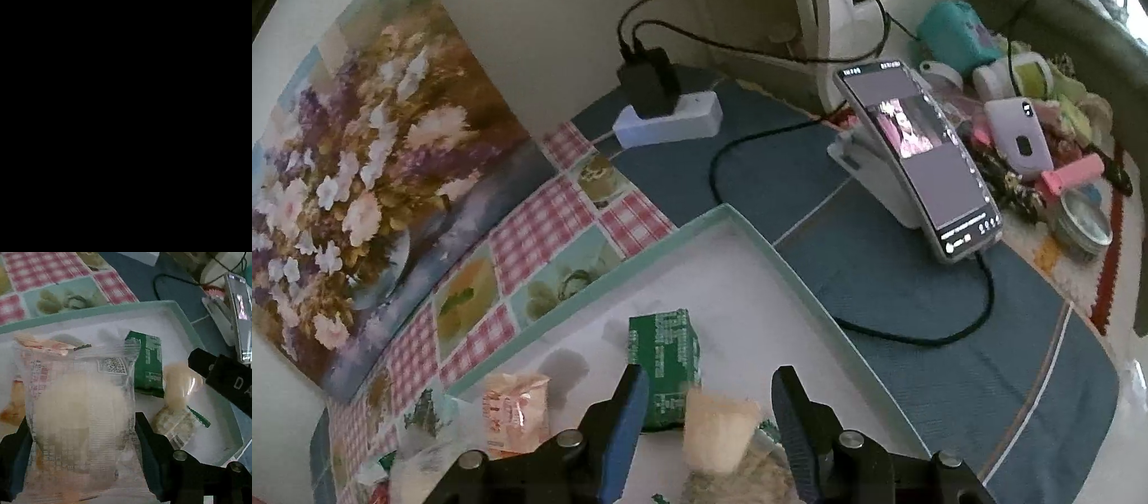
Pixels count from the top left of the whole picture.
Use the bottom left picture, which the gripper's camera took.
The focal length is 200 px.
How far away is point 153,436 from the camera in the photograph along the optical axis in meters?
0.095

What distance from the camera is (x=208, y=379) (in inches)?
4.15

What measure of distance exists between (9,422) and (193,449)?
0.206 meters

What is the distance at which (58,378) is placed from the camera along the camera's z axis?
97 millimetres

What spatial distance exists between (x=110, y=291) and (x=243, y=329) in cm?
23.7

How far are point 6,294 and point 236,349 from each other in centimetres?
39.4

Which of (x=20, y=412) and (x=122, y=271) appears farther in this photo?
(x=122, y=271)

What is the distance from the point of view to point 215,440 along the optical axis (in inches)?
9.61

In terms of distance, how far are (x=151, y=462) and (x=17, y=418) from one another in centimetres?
13.0

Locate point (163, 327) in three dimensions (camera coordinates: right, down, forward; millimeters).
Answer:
(56, -73, 289)

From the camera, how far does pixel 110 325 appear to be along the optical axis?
0.262m

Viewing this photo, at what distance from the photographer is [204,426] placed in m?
0.248

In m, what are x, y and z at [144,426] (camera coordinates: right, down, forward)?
(0.010, 0.025, 0.102)

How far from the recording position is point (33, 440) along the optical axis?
87mm

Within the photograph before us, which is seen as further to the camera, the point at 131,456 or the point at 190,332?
the point at 190,332

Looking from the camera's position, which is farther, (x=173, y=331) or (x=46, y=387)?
(x=173, y=331)

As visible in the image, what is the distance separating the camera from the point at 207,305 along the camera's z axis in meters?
0.359
